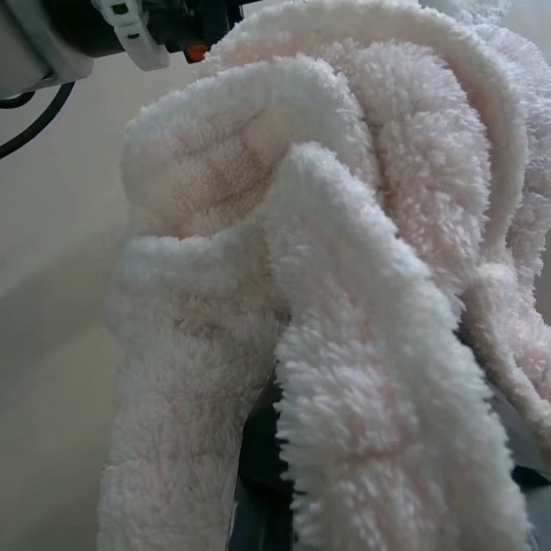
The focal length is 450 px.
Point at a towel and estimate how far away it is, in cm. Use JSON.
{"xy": [330, 263], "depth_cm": 6.0}
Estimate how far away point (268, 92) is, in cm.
7.3
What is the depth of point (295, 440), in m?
0.06
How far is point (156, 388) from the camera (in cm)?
7.9
